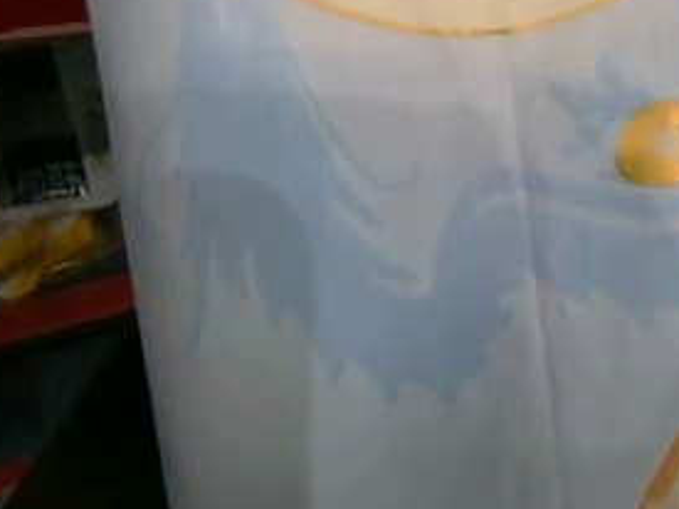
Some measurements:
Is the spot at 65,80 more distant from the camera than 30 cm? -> yes
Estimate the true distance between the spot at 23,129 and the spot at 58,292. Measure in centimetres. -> 13.9 cm
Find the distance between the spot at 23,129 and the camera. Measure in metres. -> 0.657 m
